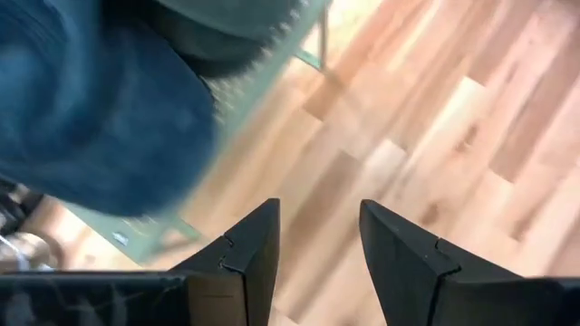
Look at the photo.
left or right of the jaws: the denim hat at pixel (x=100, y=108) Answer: The lateral correction needed for the denim hat at pixel (x=100, y=108) is to the left.
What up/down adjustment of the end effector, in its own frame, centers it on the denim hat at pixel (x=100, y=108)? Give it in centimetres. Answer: Viewed through the wrist-mounted camera, the denim hat at pixel (x=100, y=108) is displaced vertically from the gripper's boresight by 2.3 cm up.
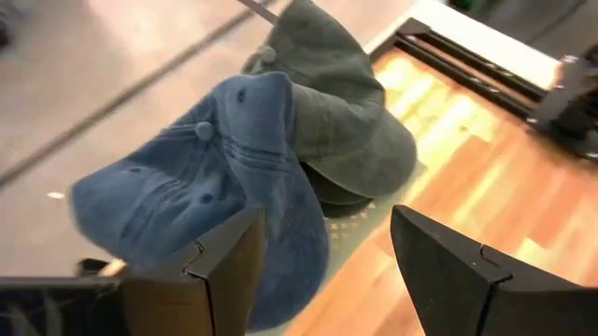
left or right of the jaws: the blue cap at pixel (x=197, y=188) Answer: The lateral correction needed for the blue cap at pixel (x=197, y=188) is to the left.
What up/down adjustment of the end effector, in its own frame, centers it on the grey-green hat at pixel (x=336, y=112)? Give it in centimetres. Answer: Viewed through the wrist-mounted camera, the grey-green hat at pixel (x=336, y=112) is displaced vertically from the gripper's boresight by 1.2 cm up.
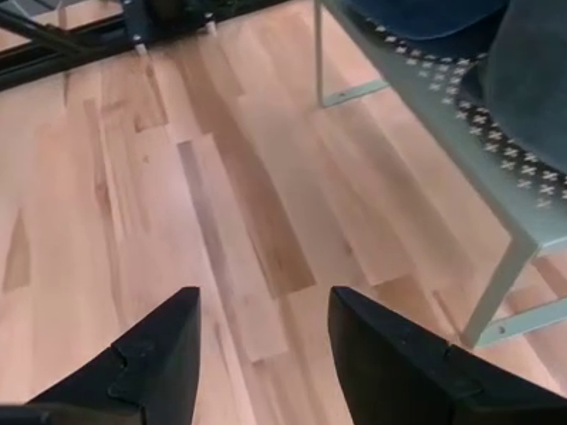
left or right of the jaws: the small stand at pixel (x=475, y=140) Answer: The lateral correction needed for the small stand at pixel (x=475, y=140) is to the right.
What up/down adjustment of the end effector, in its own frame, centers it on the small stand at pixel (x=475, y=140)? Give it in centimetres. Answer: Viewed through the wrist-mounted camera, the small stand at pixel (x=475, y=140) is displaced vertically from the gripper's boresight by 0.4 cm up.
